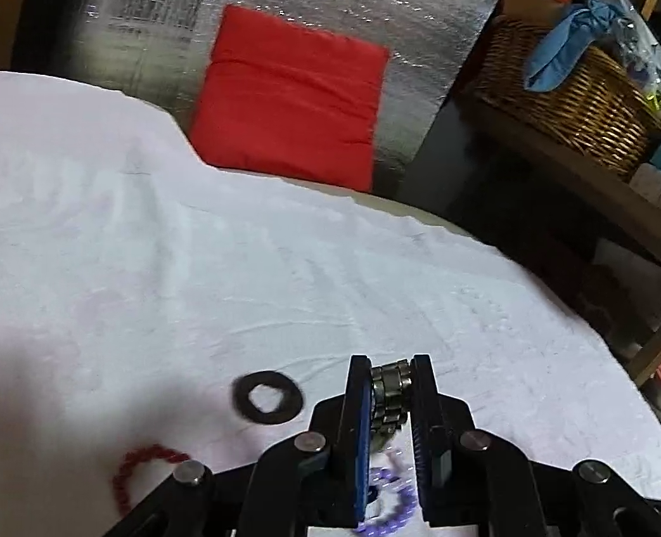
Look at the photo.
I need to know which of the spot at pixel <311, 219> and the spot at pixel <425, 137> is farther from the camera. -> the spot at pixel <425, 137>
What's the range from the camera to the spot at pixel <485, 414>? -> 321 mm
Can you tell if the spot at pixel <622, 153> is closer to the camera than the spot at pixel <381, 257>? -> no
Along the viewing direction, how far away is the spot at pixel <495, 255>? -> 689 mm
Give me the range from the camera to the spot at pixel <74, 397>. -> 208 mm
